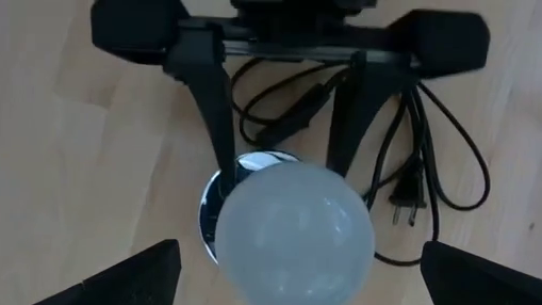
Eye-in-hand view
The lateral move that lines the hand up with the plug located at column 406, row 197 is 9.6 cm right.
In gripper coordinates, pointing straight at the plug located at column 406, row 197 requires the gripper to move down.
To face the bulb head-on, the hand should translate 0.1 cm left and 0.2 cm up.
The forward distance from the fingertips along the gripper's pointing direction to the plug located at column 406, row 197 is 15.4 cm.
